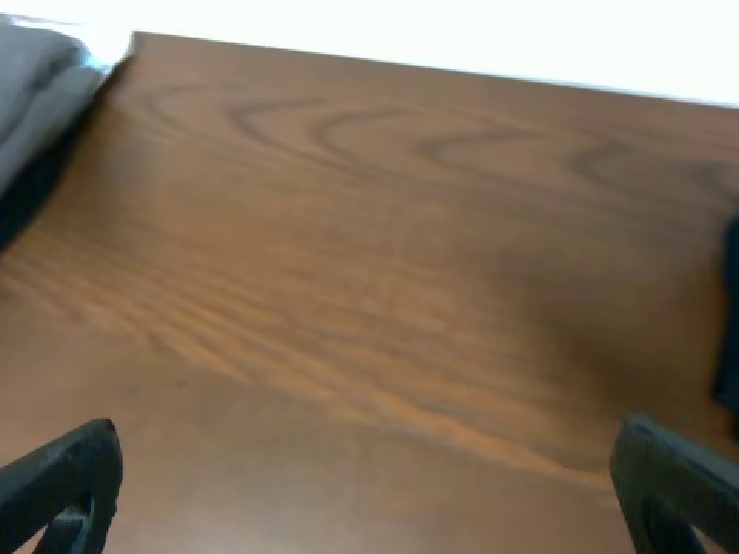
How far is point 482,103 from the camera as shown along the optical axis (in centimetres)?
46.8

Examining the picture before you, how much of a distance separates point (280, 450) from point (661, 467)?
301 mm

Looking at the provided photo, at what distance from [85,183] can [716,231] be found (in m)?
0.560

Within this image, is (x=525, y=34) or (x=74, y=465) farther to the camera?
(x=525, y=34)

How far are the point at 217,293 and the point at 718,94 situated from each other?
17.91 inches

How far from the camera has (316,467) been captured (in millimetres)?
339

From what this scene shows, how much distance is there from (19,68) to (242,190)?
295mm

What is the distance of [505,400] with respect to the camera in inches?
13.53

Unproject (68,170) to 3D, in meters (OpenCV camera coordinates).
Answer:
(-0.307, -0.109, 0.501)

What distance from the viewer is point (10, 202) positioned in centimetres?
47.2

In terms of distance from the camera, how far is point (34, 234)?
1.535 feet

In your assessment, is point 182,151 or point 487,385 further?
point 182,151

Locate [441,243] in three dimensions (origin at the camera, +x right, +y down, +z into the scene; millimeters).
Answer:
(58, -27, 407)

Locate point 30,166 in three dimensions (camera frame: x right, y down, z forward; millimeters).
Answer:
(-333, -108, 480)

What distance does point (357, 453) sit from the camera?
0.340m

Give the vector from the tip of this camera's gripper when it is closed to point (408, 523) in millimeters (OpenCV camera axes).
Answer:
(27, 122, 221)

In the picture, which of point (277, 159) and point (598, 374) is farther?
point (277, 159)

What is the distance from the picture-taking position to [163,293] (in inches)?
16.49

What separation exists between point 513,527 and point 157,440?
0.251 m

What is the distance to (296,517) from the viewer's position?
0.326 metres

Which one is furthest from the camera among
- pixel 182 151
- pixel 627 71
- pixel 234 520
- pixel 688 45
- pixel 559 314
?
pixel 182 151

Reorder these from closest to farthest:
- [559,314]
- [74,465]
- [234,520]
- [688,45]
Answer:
[74,465], [234,520], [559,314], [688,45]

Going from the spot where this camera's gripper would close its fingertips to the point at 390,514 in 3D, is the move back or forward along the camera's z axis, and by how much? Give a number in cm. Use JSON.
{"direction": "forward", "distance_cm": 22.5}

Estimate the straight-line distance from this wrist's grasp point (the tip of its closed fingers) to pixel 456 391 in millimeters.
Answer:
267

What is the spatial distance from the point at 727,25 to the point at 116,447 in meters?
0.479

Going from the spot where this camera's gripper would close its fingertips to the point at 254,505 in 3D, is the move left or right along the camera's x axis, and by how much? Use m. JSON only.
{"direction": "left", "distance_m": 0.075}

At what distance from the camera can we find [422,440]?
33.8 centimetres
